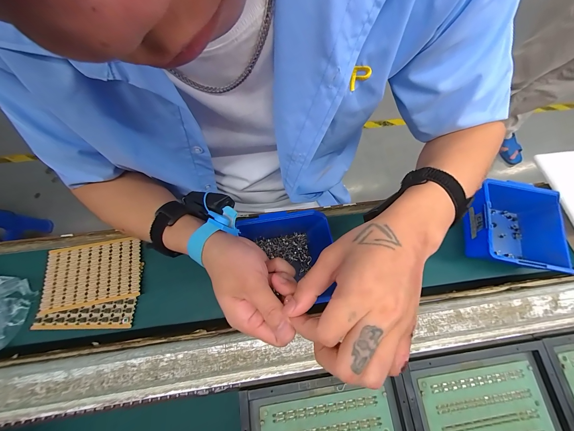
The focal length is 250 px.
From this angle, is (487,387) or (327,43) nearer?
(327,43)

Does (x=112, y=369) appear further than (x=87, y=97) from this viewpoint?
Yes

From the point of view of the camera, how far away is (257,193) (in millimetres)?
432

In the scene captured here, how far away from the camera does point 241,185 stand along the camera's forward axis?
1.329 feet

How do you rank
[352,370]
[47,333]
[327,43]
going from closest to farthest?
[352,370], [327,43], [47,333]

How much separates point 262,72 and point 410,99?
0.515 ft

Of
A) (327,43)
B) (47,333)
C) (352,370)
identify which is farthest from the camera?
(47,333)

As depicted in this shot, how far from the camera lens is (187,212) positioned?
296 millimetres

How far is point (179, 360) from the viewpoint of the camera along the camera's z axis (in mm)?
265

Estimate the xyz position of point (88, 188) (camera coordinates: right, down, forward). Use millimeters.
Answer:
(-257, -35, 317)

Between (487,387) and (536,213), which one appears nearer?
(487,387)

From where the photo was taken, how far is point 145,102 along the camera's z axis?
0.786 feet

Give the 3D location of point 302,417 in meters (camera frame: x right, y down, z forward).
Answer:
(0.017, 0.216, 0.261)

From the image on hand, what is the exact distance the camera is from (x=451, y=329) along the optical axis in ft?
0.96

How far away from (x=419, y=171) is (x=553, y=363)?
0.927 ft

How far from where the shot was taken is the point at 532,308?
303mm

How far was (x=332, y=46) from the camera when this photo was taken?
18.2 cm

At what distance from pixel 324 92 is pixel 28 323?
0.47 metres

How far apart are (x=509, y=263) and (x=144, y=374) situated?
52.9cm

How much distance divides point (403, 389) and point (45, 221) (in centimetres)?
145.2

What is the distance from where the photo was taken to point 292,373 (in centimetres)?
27.2

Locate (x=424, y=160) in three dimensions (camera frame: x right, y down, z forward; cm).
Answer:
(17.8, -7.1, 31.7)

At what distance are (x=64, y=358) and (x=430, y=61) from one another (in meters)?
0.47
